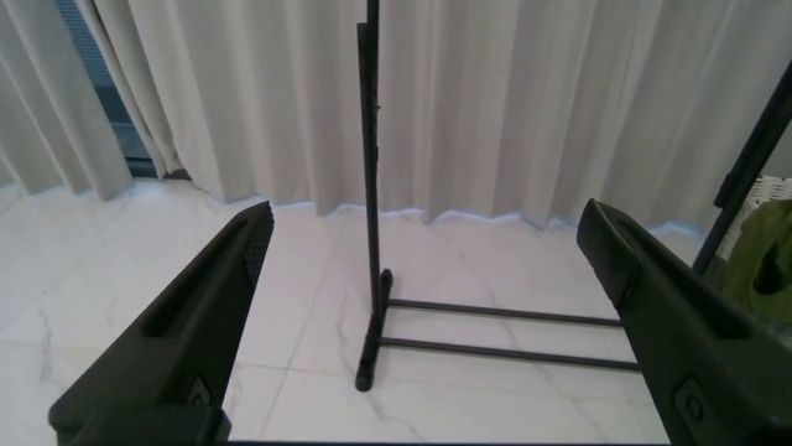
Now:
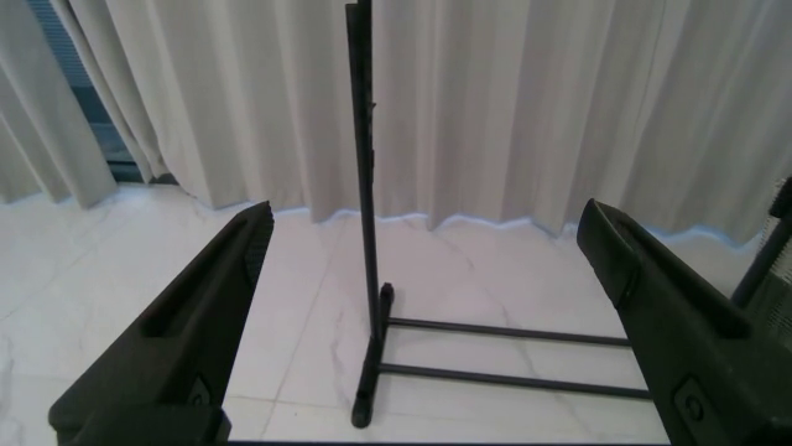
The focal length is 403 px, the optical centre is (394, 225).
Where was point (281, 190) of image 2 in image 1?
[289, 184]
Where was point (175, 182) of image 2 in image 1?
[187, 177]
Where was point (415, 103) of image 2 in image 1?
[413, 106]
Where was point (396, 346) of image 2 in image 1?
[395, 323]
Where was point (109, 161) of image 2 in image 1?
[127, 157]
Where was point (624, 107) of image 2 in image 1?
[602, 111]
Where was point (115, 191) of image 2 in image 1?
[131, 185]
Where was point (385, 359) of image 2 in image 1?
[385, 334]
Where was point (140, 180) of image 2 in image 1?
[154, 175]
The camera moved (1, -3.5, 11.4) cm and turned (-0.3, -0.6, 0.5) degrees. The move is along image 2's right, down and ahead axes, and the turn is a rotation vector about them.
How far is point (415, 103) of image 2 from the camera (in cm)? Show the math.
Match in image 1: (413, 106)
Lens distortion: small
With the camera's turn undone = (413, 106) rotated by (0.3, 0.6, -0.5) degrees = (416, 103)
Shift in x = 416 − 415 = 1 px, too small to triangulate
Estimated depth ≈ 124.8 cm
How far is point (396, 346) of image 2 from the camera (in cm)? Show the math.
Match in image 1: (395, 323)
Lens distortion: small
With the camera's turn undone = (395, 323) rotated by (0.3, 0.6, -0.5) degrees = (400, 321)
Shift in y = 321 − 346 = -25 px
Pixels from centre = 321 − 225 = 96 px
Depth = (focal length × move down − pixels from centre × move ahead) ÷ shift = (403 × (-3.5) − 96 × 11.4) ÷ (-25) = (-1410.5 − 1094.4) ÷ (-25) = -2504.9 ÷ (-25) = 100.2 cm
